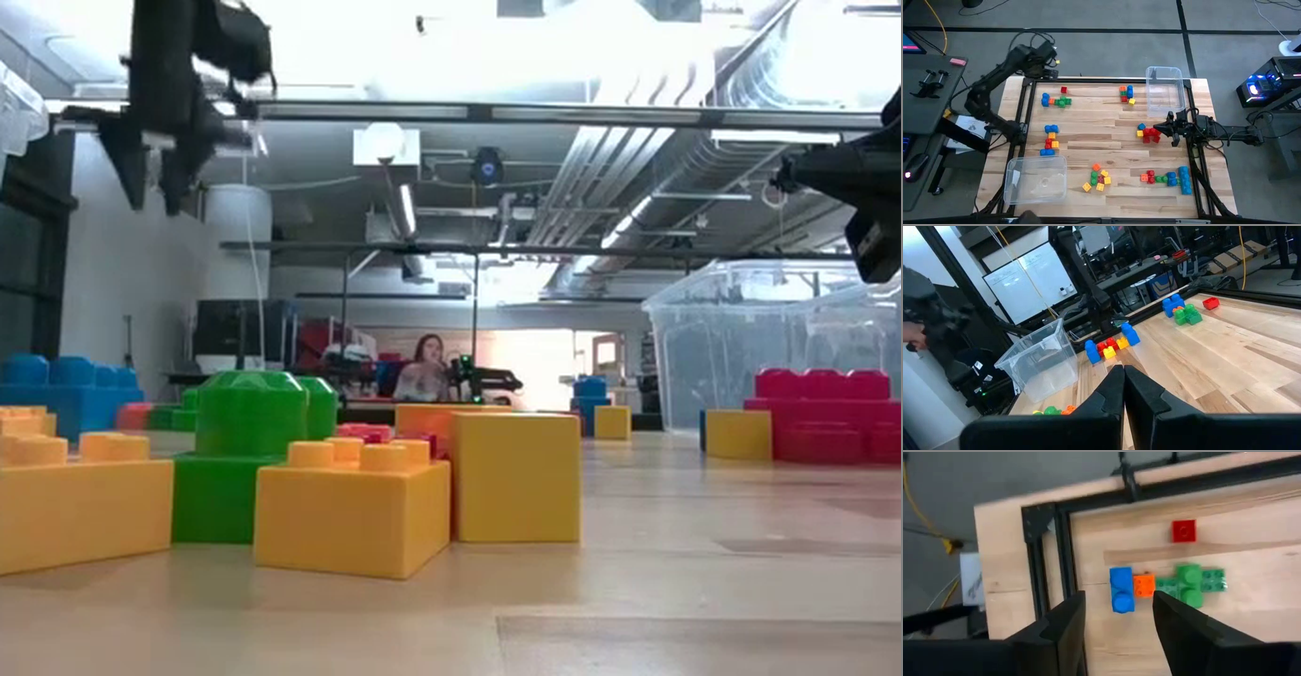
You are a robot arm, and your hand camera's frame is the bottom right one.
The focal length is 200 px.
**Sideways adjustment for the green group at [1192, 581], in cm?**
right by 11.3 cm

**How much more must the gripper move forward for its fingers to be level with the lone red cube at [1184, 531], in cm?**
19.1 cm

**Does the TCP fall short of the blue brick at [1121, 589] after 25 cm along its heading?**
no

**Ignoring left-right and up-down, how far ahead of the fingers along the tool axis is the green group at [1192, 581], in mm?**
158 mm

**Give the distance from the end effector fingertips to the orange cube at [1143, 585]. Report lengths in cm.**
20.3 cm

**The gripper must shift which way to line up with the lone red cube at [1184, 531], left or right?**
right

